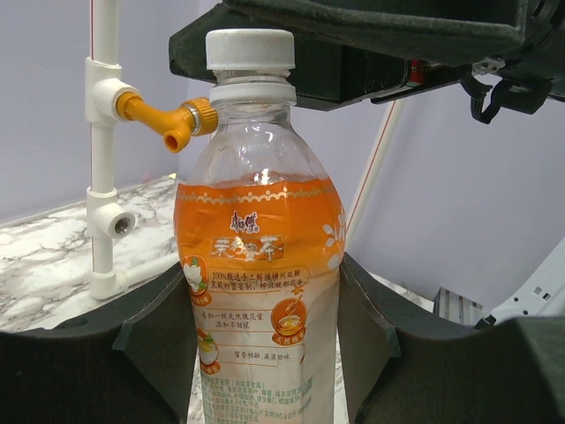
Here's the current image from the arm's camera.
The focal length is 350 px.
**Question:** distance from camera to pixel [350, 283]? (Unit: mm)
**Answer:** 108

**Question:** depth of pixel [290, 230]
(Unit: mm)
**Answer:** 103

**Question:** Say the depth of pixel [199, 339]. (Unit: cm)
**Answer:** 12

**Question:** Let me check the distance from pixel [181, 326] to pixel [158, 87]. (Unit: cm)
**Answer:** 80

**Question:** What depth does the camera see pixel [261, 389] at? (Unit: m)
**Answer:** 0.11

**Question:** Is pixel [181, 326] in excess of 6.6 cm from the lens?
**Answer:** Yes

